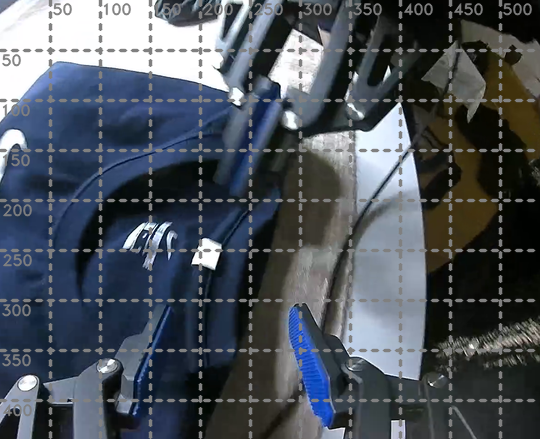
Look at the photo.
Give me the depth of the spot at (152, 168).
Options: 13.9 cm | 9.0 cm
13.9 cm
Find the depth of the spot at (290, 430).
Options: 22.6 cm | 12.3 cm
12.3 cm
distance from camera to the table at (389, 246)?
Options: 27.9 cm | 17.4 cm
17.4 cm
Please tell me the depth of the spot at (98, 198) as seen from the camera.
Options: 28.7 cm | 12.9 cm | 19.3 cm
12.9 cm
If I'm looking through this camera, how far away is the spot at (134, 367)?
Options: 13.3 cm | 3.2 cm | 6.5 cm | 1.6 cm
6.5 cm
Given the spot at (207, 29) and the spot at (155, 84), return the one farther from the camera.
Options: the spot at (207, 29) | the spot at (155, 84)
the spot at (207, 29)
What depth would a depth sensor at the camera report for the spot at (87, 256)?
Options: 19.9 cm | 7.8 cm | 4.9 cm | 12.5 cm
12.5 cm
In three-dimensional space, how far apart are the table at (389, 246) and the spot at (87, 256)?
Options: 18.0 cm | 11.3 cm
18.0 cm
